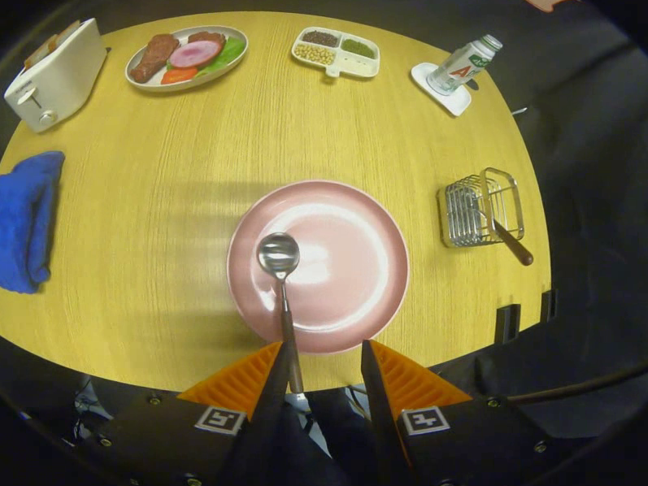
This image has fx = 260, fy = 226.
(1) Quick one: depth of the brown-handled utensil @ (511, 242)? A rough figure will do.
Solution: 23 cm
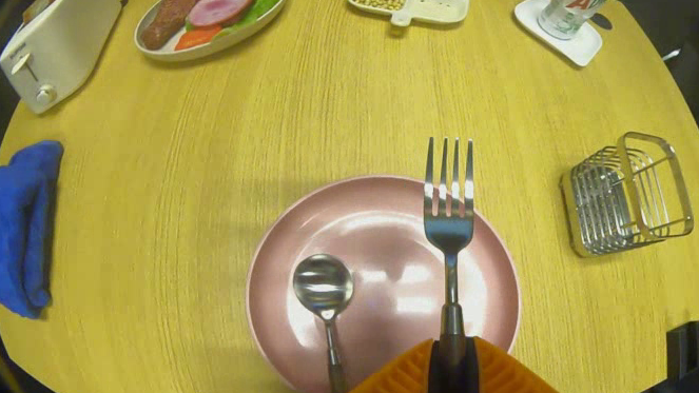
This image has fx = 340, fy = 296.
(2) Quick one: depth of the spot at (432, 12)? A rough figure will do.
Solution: 36 cm
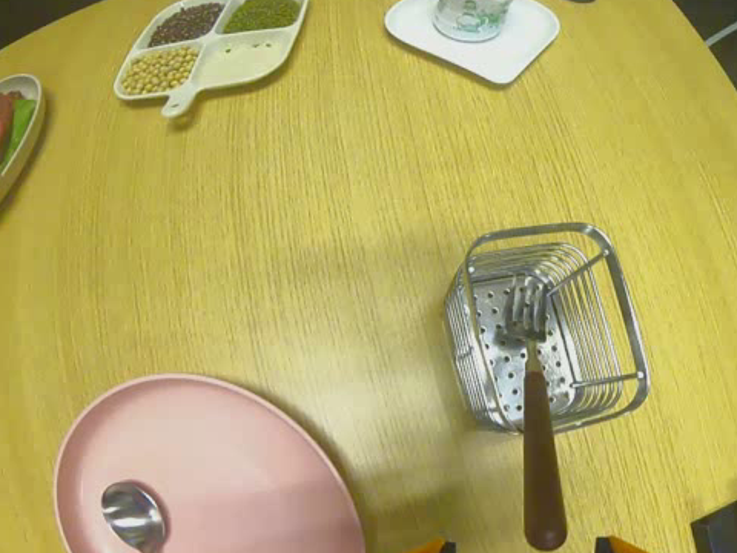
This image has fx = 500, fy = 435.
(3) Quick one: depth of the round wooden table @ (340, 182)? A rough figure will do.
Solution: 35 cm
